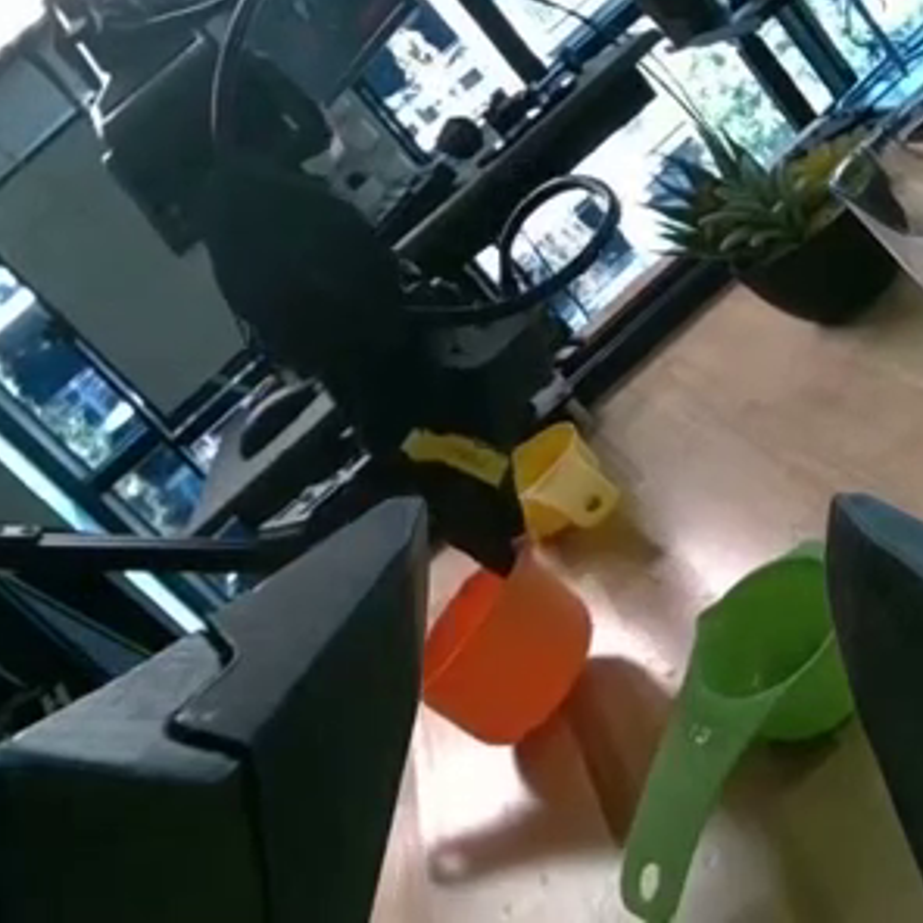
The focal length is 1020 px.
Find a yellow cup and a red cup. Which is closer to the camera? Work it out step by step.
Yellow cup: at (569, 497), depth ≈ 57.0 cm
Red cup: at (512, 628), depth ≈ 45.6 cm
Depths: 45.6 < 57.0
Closer to the camera: red cup
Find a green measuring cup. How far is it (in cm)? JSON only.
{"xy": [768, 709], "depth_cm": 32.6}
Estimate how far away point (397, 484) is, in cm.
44.5
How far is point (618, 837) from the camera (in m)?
0.376
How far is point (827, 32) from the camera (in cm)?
323.5
